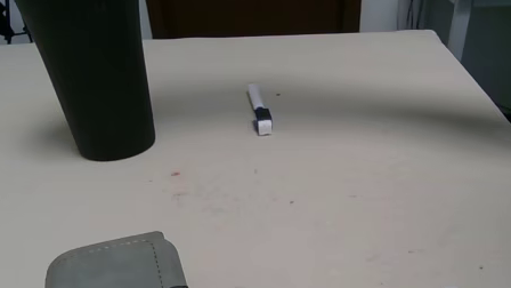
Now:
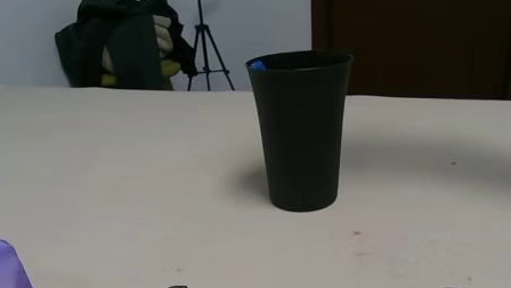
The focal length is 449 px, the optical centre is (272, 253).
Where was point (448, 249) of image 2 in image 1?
[272, 177]
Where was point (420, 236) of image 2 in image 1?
[244, 167]
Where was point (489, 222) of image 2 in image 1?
[313, 145]
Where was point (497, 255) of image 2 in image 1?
[321, 176]
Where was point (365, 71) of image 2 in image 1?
[206, 24]
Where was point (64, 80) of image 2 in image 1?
out of view
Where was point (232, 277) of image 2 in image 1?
[25, 241]
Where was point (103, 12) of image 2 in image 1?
out of view
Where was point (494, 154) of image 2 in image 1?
[318, 83]
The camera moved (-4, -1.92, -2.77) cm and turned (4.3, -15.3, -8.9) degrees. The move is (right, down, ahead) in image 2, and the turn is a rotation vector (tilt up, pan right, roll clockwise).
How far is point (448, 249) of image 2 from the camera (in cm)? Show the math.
Match in image 1: (272, 177)
Lens distortion: small
With the camera's turn undone = (272, 177) rotated by (-4.3, 15.3, 8.9) degrees = (403, 220)
Parallax in x = 403 - 448 = -45 px
Pixels from centre = 403 - 272 = 131 px
Depth = (focal length × move right - pixels from centre × move ahead) / parallax = (449 × (-4) - 131 × (-2.77)) / (-45) = (-1796 - (-362.87)) / (-45) = -1433.13 / (-45) = 31.8 cm
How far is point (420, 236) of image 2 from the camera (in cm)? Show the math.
Match in image 1: (244, 167)
Lens distortion: small
With the camera's turn undone = (244, 167) rotated by (-4.3, 15.3, 8.9) degrees = (376, 206)
Parallax in x = 376 - 420 = -44 px
Pixels from centre = 376 - 272 = 104 px
Depth = (focal length × move right - pixels from centre × move ahead) / parallax = (449 × (-4) - 104 × (-2.77)) / (-44) = (-1796 - (-288.08)) / (-44) = -1507.92 / (-44) = 34.3 cm
